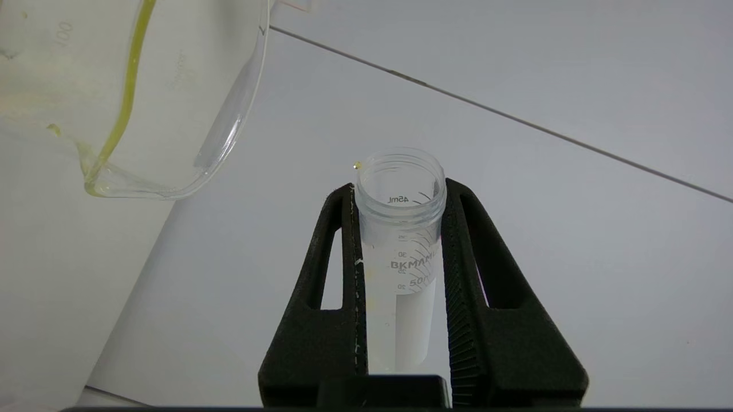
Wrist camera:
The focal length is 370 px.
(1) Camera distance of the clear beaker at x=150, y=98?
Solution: 259 millimeters
